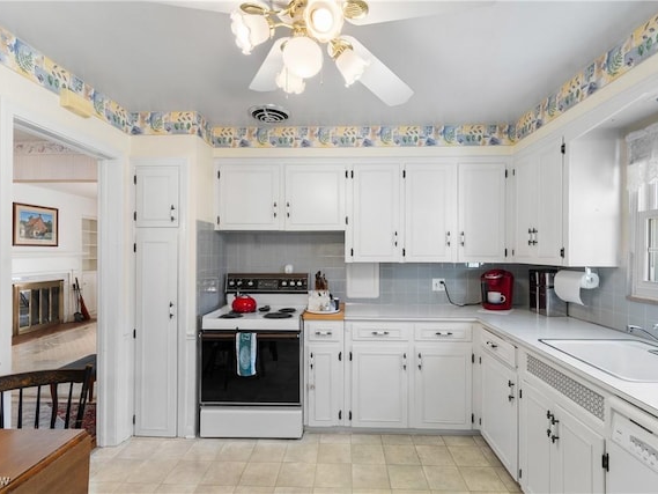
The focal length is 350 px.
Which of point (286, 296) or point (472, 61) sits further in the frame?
point (286, 296)

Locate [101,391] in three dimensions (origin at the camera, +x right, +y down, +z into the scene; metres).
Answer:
(-1.65, 1.05, 2.50)

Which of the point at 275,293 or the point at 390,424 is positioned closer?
the point at 390,424

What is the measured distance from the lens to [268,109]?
2.32 metres

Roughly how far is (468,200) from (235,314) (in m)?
2.12

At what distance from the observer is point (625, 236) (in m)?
2.20

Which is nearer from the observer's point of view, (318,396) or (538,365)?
(538,365)

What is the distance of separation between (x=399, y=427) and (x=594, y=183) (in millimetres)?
2123

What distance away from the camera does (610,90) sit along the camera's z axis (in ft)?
6.34

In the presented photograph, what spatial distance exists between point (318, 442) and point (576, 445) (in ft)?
5.47

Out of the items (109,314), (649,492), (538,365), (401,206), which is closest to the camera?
(649,492)

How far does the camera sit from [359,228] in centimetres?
297

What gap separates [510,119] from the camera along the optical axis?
9.39 feet

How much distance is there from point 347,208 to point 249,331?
126cm

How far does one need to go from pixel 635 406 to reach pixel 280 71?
1.76 metres

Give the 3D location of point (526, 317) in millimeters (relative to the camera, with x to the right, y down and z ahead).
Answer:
(1456, 521, 2672)

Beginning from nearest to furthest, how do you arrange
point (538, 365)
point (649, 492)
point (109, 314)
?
point (649, 492), point (538, 365), point (109, 314)

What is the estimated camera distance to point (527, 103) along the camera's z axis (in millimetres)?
2558

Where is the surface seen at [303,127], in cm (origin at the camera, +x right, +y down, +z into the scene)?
(-22, -101, 299)

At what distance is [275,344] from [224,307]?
77 cm

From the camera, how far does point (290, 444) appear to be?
2.57 meters

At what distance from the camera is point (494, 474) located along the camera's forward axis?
2.28m

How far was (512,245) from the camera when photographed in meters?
2.88
